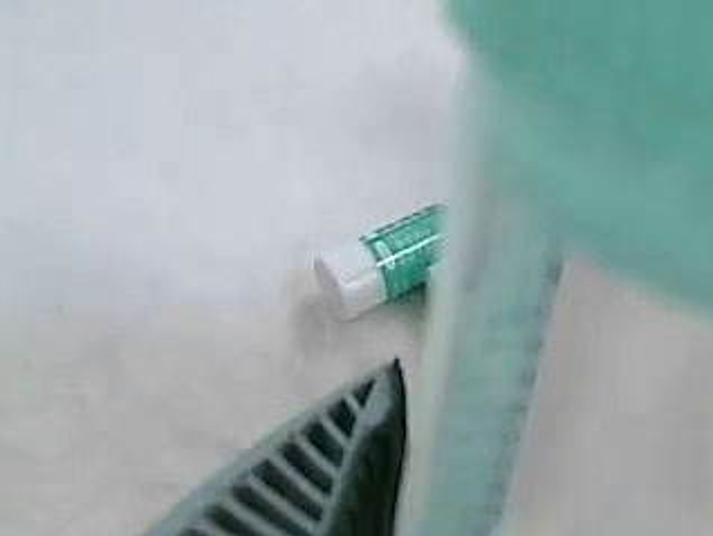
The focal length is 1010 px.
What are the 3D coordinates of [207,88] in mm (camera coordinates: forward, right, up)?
(352, -51, 62)

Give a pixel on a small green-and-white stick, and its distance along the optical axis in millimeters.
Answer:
[380,263], 280 millimeters

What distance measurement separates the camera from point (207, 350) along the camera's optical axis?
28.4cm

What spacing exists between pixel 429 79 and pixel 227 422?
146mm

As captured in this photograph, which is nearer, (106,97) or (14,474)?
(14,474)

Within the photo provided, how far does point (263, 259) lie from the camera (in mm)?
304

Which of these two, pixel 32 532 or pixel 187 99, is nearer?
pixel 32 532

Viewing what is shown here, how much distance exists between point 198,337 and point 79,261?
1.81 inches

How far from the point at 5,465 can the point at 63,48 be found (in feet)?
0.529

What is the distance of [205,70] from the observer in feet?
1.173

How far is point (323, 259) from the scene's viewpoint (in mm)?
282

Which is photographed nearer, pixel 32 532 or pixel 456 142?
pixel 32 532

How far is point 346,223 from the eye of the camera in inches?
12.27

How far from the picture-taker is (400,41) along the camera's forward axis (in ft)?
1.201

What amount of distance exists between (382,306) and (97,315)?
0.079 metres

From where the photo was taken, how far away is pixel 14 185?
1.065 feet

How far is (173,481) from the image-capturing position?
0.260 m

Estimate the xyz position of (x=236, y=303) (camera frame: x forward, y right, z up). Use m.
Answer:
(0.294, -0.034, -0.010)
